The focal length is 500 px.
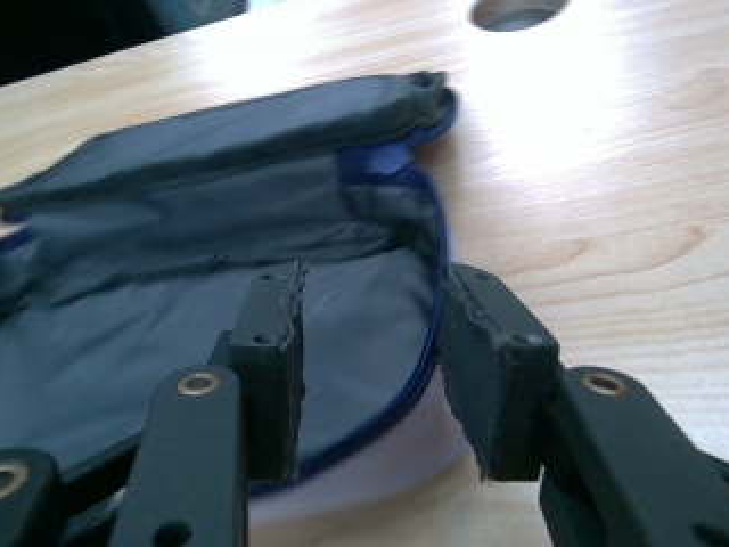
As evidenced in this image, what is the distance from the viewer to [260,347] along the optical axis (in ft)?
0.237

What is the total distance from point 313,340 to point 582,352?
0.084 metres

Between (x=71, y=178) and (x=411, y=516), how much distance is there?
0.188 m

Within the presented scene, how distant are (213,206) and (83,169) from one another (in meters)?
0.075

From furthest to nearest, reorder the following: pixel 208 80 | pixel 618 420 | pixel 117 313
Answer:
pixel 208 80 > pixel 117 313 > pixel 618 420

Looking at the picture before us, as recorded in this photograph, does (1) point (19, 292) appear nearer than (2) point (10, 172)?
Yes

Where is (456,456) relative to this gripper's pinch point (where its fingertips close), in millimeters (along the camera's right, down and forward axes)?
(25, 46, 31)

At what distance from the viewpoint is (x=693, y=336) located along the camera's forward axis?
0.147 metres

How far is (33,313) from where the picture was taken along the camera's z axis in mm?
214

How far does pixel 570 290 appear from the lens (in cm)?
16.5

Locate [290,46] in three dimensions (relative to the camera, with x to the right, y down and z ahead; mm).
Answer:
(-47, -144, 311)

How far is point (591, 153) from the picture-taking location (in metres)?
0.196

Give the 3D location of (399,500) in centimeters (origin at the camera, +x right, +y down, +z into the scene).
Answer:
(1.0, 6.4, 14.1)

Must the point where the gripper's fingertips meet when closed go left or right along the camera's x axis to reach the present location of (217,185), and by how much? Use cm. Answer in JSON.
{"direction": "left", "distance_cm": 5.6}

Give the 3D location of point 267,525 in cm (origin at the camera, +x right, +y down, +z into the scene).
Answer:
(-2.9, 7.5, 14.6)

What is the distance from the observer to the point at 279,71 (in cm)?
29.8

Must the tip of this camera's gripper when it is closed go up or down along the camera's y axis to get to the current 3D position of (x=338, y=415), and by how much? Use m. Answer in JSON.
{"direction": "down", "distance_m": 0.036}

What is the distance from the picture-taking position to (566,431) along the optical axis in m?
0.068

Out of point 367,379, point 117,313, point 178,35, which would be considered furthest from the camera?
point 178,35

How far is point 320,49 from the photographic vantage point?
30.0 centimetres

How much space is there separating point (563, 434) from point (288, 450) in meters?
0.040

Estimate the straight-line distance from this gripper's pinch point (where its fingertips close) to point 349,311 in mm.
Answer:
60

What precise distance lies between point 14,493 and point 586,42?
26.6 cm

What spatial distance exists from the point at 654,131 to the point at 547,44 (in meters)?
0.077

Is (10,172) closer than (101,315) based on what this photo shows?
No

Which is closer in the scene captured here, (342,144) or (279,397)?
(279,397)

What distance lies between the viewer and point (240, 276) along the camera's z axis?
0.640 feet
